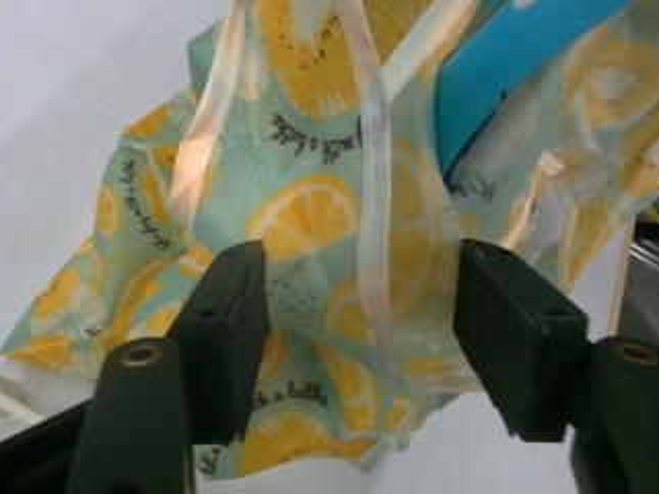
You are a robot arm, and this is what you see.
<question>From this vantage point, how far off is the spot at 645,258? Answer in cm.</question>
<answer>about 138.7 cm</answer>
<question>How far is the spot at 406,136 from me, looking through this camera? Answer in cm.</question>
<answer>about 9.2 cm</answer>
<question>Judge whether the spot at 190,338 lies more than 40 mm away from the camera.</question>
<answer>yes</answer>
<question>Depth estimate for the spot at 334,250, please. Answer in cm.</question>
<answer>about 9.7 cm</answer>
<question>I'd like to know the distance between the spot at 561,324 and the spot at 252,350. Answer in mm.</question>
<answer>about 53 mm</answer>
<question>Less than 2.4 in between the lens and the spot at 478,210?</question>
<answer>no</answer>
